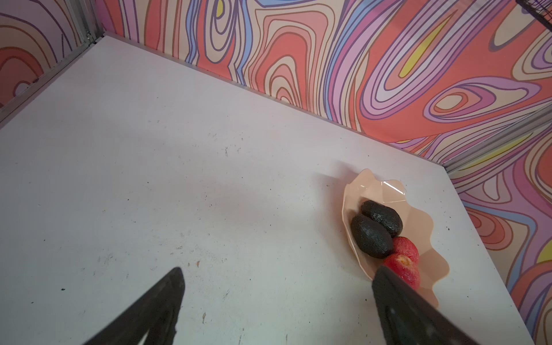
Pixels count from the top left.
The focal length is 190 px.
Tell me whether the red apple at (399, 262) needs to go down or up in the image to reach the fruit bowl at (386, 192). Up
width of the avocado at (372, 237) less than 12 centimetres? Return a boolean. True
Using the wrist camera's axes, express the position of the avocado at (372, 237) relative to the red apple at (399, 262) as left/right, up/down and forward/back distances. Use cm. Left: 3.3 centimetres; up: 3.1 centimetres; forward: 2.8 centimetres
